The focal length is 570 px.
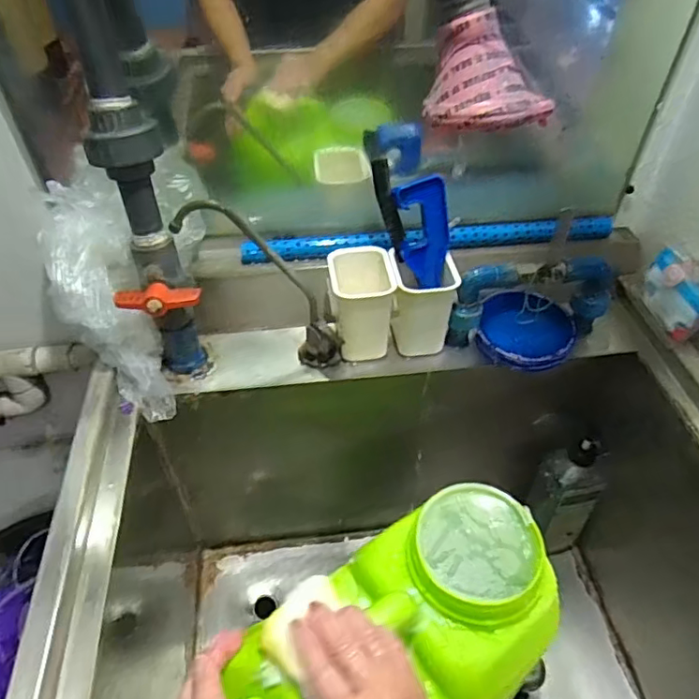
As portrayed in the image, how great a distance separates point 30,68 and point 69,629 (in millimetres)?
528

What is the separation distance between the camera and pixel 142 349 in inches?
25.97

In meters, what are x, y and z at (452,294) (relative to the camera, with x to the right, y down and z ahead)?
(0.117, -0.063, 0.656)

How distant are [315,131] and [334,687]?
93.3 centimetres

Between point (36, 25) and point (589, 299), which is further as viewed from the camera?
point (589, 299)

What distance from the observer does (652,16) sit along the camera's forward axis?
0.739 m

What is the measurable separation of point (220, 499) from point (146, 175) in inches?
23.02

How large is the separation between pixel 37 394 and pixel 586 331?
772 mm

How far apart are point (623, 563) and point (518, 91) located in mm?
781

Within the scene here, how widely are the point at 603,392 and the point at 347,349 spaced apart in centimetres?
36.9

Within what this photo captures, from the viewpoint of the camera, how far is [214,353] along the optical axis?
0.715m

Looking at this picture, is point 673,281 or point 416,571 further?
point 673,281

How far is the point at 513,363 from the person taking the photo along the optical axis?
0.687 metres

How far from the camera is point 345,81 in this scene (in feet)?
3.466

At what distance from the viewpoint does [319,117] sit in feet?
3.510

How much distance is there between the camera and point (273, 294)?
0.737 metres

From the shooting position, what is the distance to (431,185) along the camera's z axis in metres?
0.645

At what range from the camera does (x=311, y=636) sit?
42.1cm

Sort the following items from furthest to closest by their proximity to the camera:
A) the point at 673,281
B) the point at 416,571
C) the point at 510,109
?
1. the point at 673,281
2. the point at 416,571
3. the point at 510,109

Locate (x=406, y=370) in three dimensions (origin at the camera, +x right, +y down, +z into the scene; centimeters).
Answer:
(6.9, 2.6, 70.4)

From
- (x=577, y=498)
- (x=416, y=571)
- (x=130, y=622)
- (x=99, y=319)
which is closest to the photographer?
(x=416, y=571)

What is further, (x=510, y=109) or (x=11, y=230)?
(x=11, y=230)

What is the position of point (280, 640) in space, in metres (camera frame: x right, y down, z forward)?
(-0.051, 0.217, 0.428)
